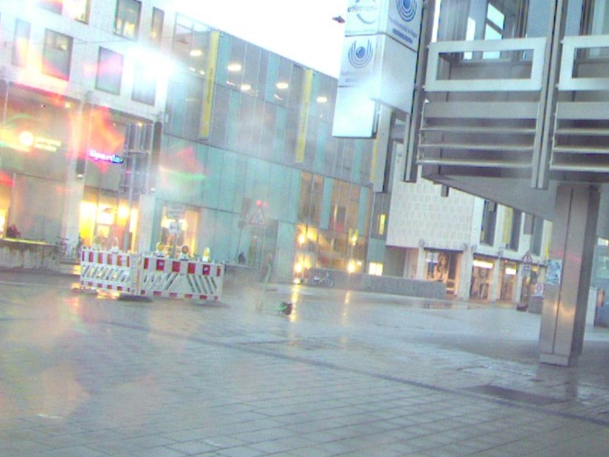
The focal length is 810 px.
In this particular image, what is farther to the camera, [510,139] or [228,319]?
[228,319]

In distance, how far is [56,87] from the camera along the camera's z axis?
2043 inches

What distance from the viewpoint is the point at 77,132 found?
52955 millimetres

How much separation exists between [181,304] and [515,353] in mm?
9104

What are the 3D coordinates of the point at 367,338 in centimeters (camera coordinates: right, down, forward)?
(121, 202, 1537)

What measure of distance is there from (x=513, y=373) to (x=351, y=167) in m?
64.2

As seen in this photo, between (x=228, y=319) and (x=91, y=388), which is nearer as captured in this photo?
(x=91, y=388)

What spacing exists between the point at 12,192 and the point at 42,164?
2486mm

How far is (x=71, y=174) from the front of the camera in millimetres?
52946

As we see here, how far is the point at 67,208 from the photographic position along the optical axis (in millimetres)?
52843

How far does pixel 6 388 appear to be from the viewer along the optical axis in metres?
7.86

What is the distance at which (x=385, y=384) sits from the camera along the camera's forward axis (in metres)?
9.75

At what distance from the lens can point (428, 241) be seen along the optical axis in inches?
3024

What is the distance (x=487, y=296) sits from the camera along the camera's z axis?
7693cm

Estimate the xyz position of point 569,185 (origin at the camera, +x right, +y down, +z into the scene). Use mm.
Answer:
(4642, -752, 13724)

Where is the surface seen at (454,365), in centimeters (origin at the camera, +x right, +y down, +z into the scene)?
(239, 210, 1261)

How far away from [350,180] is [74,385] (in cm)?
6817

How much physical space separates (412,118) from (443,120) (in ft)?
3.35

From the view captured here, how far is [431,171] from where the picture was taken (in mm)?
14968

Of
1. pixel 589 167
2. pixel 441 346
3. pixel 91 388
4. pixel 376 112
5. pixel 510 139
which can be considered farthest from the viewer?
pixel 376 112

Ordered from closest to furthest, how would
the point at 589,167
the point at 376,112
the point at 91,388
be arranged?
the point at 91,388, the point at 589,167, the point at 376,112

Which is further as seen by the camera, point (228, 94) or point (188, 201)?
point (228, 94)

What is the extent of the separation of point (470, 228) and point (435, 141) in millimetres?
60049
